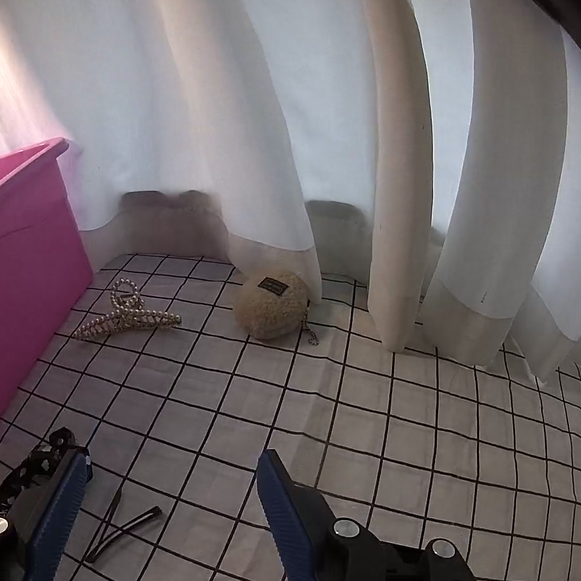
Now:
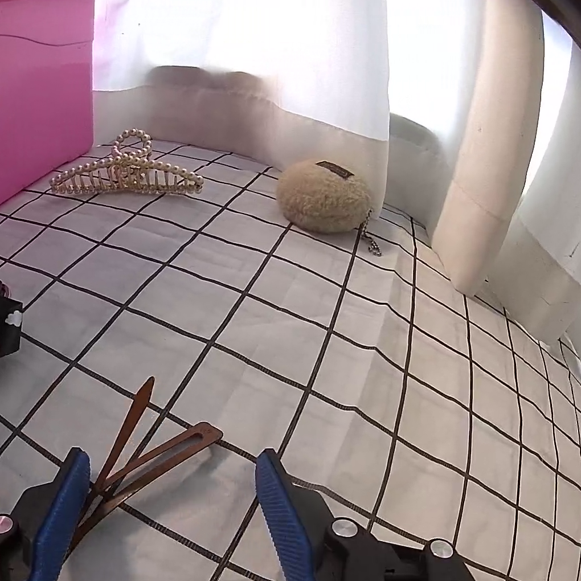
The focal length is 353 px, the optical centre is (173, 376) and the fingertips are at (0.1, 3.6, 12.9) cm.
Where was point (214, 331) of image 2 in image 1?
[200, 445]
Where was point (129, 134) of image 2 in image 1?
[120, 283]
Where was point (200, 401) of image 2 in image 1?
[196, 488]
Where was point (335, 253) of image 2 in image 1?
[280, 355]
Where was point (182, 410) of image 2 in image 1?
[187, 495]
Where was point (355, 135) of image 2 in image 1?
[285, 250]
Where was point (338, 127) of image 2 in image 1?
[272, 245]
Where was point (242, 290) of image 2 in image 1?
[215, 410]
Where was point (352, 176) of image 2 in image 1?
[287, 288]
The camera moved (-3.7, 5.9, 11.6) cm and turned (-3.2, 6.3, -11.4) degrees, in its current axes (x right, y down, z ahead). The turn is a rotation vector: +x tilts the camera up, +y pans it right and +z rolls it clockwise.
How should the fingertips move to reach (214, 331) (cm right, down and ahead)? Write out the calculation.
Same point in image 1: (200, 445)
Lens distortion: small
Without the rotation = (200, 445) rotated by (3.2, -6.3, 11.4) degrees = (149, 425)
Shift in y = 425 − 331 = 94 px
Pixels from centre = 425 − 376 = 49 px
Depth = (focal length × move down − pixels from centre × move ahead) / shift = (353 × 5.9 − 49 × 11.6) / 94 = (2082.7 − 568.4) / 94 = 1514.3 / 94 = 16.1 cm
Right of the camera = (x − centre x) × depth / focal length = (214 − 173) × 16.1 / 353 = 1.9 cm
Down from the camera = (y − centre y) × depth / focal length = (331 − 376) × 16.1 / 353 = -2.1 cm
Offset = (right, down, depth) − fingertips = (1.9, -2.1, 16.1) − (0.1, 3.6, 12.9) = (1.8, -5.7, 3.2) cm
Would closing now pinch that exact spot? no
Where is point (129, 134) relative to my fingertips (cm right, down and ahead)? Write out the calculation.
Same point in image 1: (120, 283)
Lens distortion: too large to triangulate
Depth by eye ≈ 22.4 cm
Right of the camera ≈ -3.4 cm
Down from the camera ≈ -18.7 cm
Offset = (right, down, depth) − fingertips = (-3.4, -18.7, 22.4) − (0.1, 3.6, 12.9) = (-3.5, -22.3, 9.5) cm
Would closing now pinch that exact spot? no
